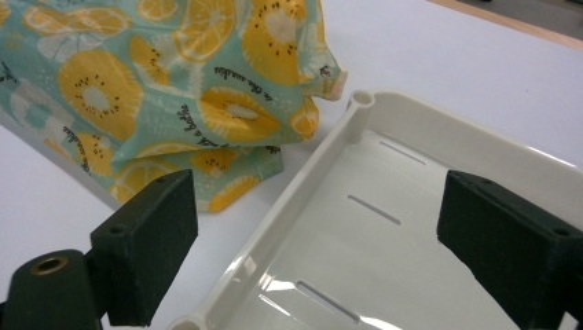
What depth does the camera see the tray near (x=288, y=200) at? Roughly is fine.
~15 cm.
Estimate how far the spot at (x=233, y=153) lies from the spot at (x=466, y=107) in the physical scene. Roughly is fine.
~20 cm.
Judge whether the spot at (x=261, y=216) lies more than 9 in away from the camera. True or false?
False.
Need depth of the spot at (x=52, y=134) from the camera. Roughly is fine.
~18 cm.
